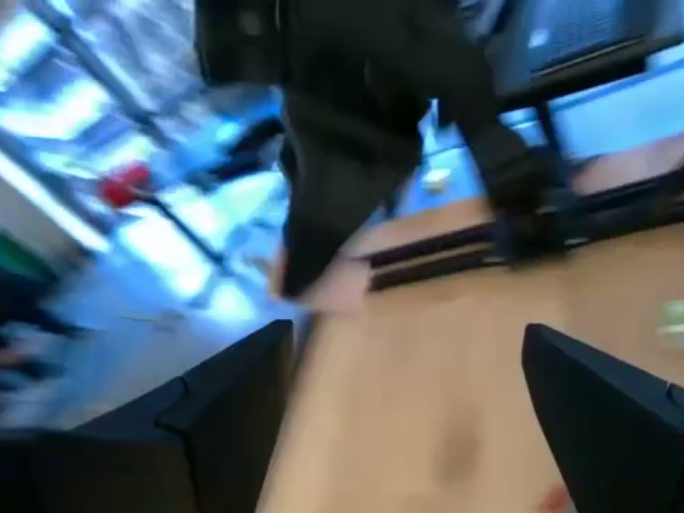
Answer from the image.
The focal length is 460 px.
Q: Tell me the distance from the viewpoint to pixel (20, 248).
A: Roughly 4413 mm from the viewpoint.
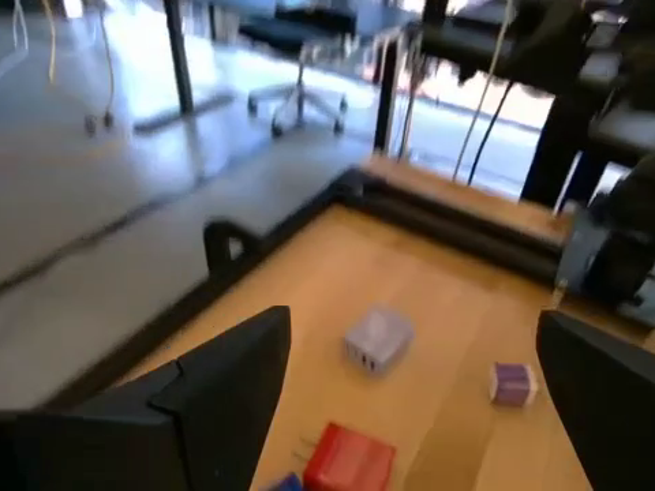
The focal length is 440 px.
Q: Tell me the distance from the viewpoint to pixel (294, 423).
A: Roughly 359 mm from the viewpoint.
